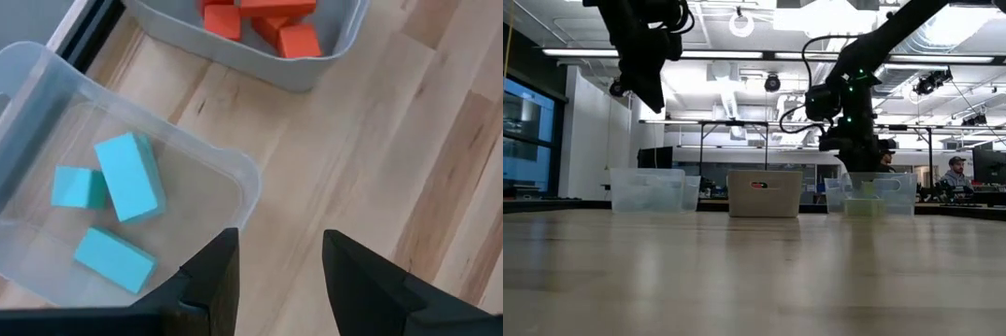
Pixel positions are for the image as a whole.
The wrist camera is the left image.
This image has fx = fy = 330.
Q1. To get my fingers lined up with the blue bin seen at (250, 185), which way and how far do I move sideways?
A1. Left 1.9 cm.

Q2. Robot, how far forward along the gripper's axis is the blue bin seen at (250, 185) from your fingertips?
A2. 17.5 cm.

